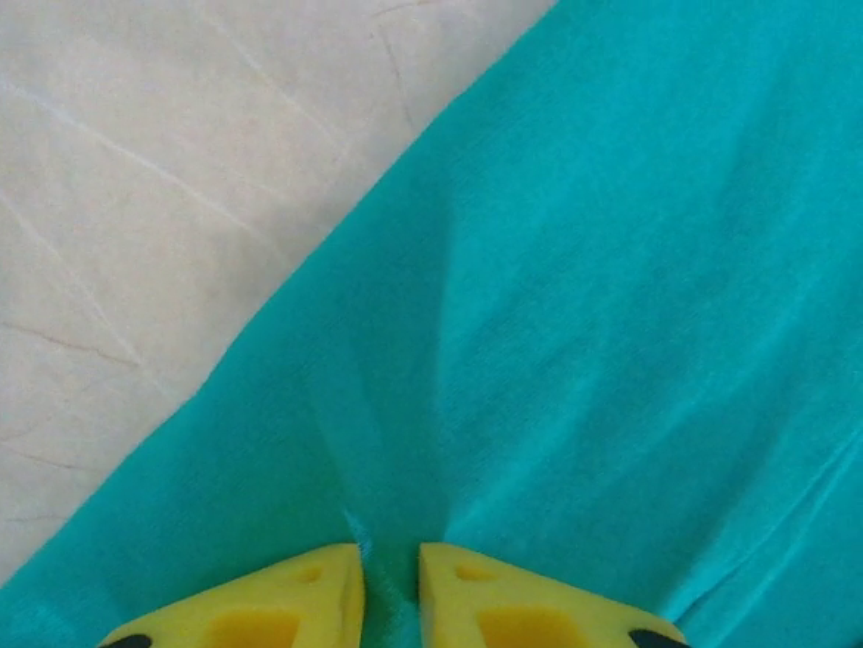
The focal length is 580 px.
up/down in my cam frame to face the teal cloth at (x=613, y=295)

up

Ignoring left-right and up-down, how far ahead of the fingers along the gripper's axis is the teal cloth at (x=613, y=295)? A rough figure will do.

0.02 m

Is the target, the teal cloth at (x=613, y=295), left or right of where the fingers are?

right

